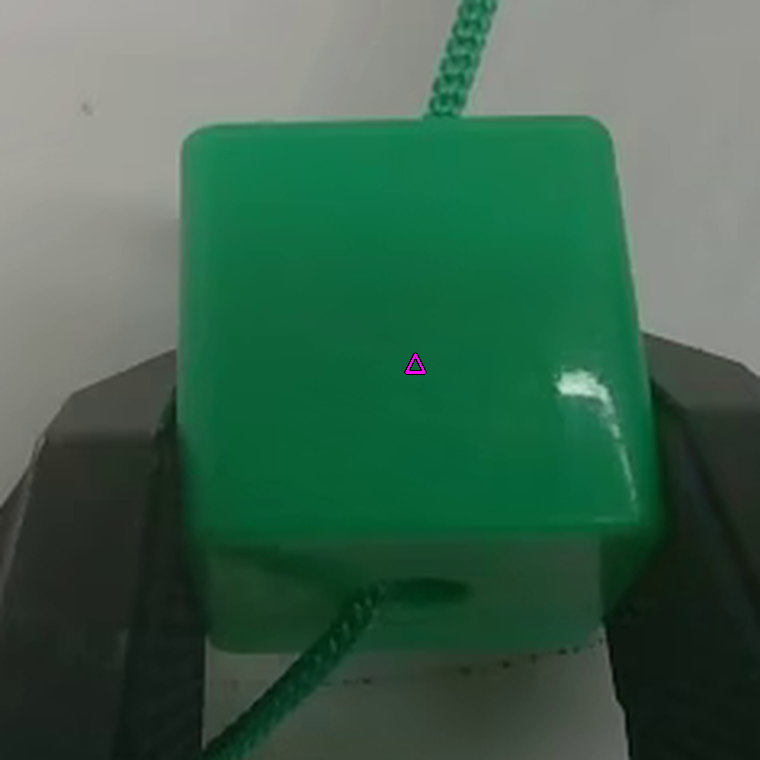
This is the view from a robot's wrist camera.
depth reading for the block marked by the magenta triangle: 75 mm
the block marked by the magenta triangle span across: 28 mm
